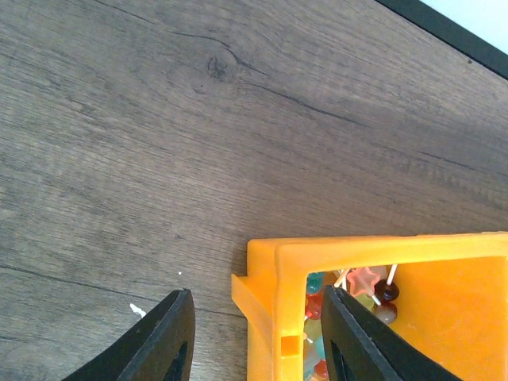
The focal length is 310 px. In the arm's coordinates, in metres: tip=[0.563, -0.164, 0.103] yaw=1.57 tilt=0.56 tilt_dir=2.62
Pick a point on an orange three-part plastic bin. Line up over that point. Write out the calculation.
Orange three-part plastic bin: pixel (452, 277)
Spot straight below the gripper: (213, 259)
Offset right in the picture ≈ 0.124 m
Offset up in the picture ≈ -0.010 m
Picture right, in the arm's axes = (cos(yaw), sin(yaw)) = (cos(1.57), sin(1.57)) = (0.001, 1.000)
Picture up, in the arm's axes = (-sin(yaw), cos(yaw)) = (-1.000, 0.001)
Move = offset right × picture right + offset up × picture up = 0.124 × (0.001, 1.000) + (-0.010) × (-1.000, 0.001) = (0.010, 0.124) m
New position = tip + move = (0.563, -0.164) + (0.010, 0.124) = (0.573, -0.040) m
Length of the move = √(0.010² + 0.124²) = 0.124 m
Lined up before the move (within 0.02 m)? 0.124 ≥ 0.02, so no
